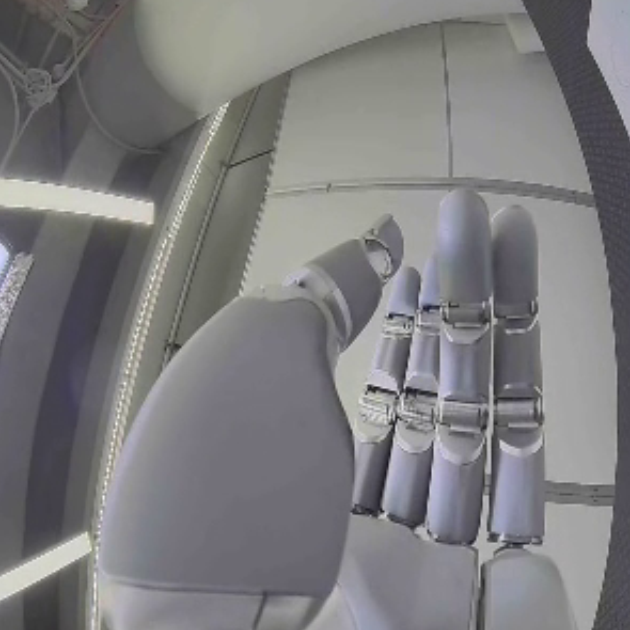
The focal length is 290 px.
Seen from the camera, the spot at (564,470) lies at a depth of 2.1 ft.
From the viewpoint of this photo, the spot at (152,280) is 4.9 ft away.
Between the spot at (289,48) and the spot at (73,203), the greater distance from the camera belongs to the spot at (289,48).
In camera coordinates, the spot at (82,293) has a depth of 4.5 ft.
The estimated depth of the spot at (385,86) from the camera is 4.2 ft.
The z-distance from the camera to the spot at (445,142) is 3.5 ft.
The straight-line distance between the spot at (73,203) and the spot at (385,86) is 4.9 ft.
The distance of the spot at (82,293) from the spot at (445,142) is about 6.4 ft.
